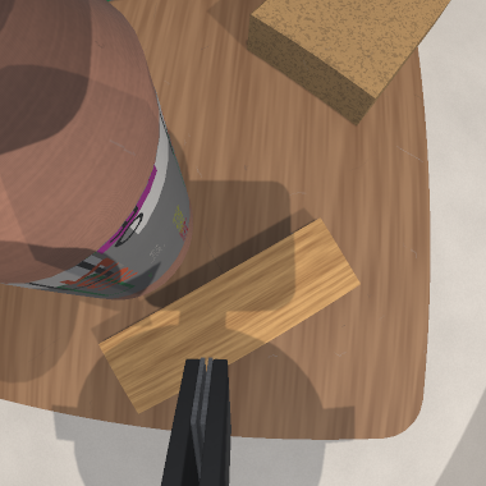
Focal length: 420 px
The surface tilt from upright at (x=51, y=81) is 29 deg.
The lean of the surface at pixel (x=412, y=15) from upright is 90 deg.
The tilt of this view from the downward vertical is 10 deg.
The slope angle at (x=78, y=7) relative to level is 62 deg.
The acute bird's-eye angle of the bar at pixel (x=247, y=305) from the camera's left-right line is 30 deg.
